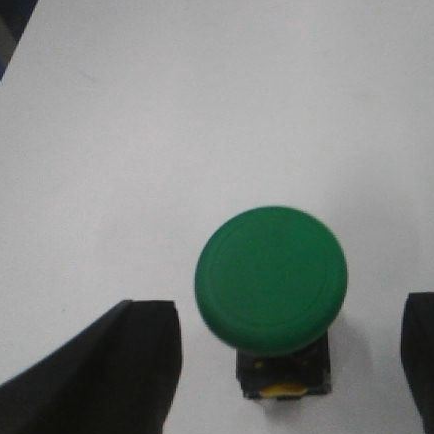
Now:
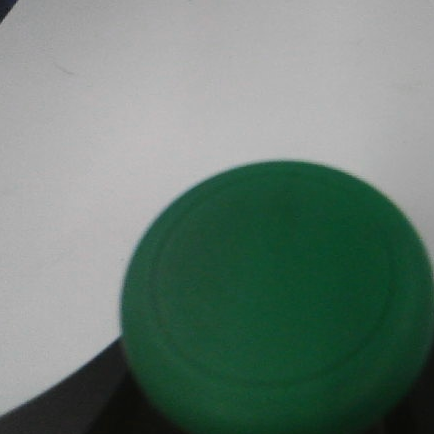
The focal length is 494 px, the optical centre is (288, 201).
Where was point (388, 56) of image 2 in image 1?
[349, 69]
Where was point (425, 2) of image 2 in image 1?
[382, 18]
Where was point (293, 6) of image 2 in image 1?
[274, 18]
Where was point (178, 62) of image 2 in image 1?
[181, 70]
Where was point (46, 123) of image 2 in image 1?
[79, 123]
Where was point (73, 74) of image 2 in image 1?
[96, 79]
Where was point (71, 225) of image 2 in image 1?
[109, 208]
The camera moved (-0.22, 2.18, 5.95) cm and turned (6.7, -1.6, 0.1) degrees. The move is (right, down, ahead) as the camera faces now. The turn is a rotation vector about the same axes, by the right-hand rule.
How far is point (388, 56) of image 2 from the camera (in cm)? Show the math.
In image 1: (349, 69)
Lens distortion: small
Corrected for the turn = (349, 69) rotated by (-6.7, 1.6, -0.1) degrees = (361, 129)
Shift in y = 129 - 56 = 73 px
Pixels from centre = 129 - 201 = -72 px
Depth = (focal length * move down - pixels from centre * move ahead) / shift = (494 * 2.18 - (-72) * 5.95) / 73 = (1076.92 - (-428.4)) / 73 = 1505.32 / 73 = 20.6 cm
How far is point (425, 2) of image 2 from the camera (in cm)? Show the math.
In image 1: (382, 18)
Lens distortion: small
Corrected for the turn = (382, 18) rotated by (-6.7, 1.6, -0.1) degrees = (393, 80)
Shift in y = 80 - 2 = 78 px
Pixels from centre = 80 - 201 = -121 px
Depth = (focal length * move down - pixels from centre * move ahead) / shift = (494 * 2.18 - (-121) * 5.95) / 78 = (1076.92 - (-719.95)) / 78 = 1796.87 / 78 = 23.0 cm
